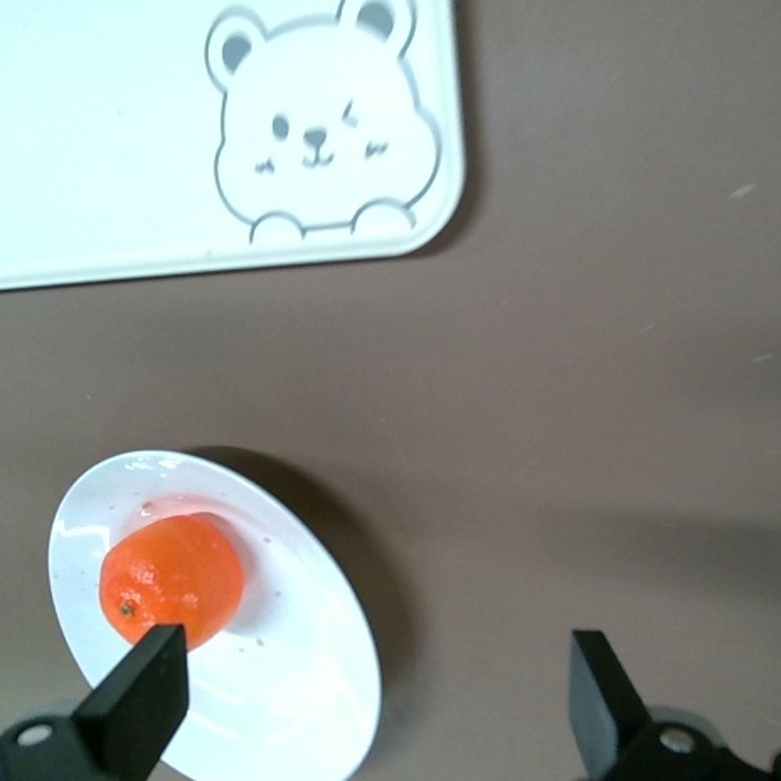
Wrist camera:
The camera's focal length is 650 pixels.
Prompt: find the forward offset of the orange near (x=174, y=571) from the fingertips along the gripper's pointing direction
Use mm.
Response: Around 170 mm

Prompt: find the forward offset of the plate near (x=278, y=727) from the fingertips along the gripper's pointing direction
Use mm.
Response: Around 212 mm

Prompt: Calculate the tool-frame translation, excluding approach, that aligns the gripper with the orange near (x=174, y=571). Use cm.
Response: 11.9 cm to the left; 4.6 cm down

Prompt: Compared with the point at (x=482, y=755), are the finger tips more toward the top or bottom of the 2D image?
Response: Top

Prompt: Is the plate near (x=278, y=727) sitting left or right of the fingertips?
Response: Left

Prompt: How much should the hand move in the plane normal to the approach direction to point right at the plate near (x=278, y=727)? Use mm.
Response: 77 mm to the left; 160 mm down

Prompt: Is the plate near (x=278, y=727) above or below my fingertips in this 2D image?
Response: Below

